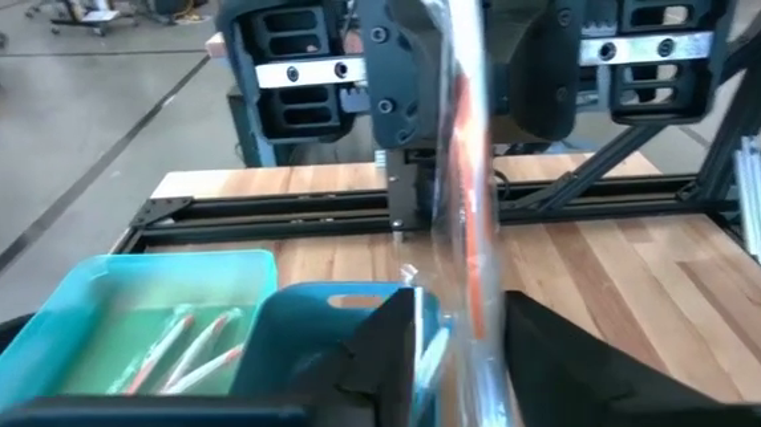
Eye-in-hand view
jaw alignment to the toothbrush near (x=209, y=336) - 208 mm left; 164 mm down
